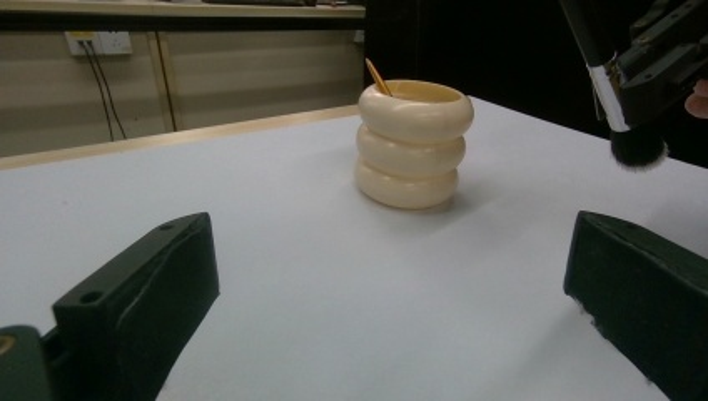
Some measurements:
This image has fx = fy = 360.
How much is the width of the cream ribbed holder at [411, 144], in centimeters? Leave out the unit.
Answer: 9.7
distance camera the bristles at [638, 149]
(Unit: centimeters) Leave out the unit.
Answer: 19.3
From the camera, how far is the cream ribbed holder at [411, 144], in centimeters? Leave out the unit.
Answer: 30.5
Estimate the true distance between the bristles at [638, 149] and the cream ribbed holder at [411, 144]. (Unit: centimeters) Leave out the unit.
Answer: 15.4
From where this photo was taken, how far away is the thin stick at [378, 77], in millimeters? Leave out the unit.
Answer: 331
